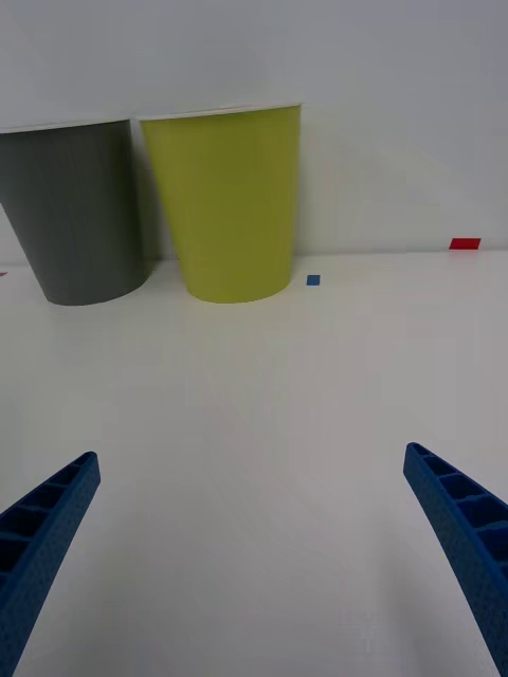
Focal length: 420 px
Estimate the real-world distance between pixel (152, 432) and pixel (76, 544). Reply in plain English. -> As the crow flies, pixel (152, 432) to pixel (76, 544) is 10.6 cm.
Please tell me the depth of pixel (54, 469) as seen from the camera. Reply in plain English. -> Pixel (54, 469) appears at a camera distance of 32.5 cm.
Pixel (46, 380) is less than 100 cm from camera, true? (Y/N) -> Y
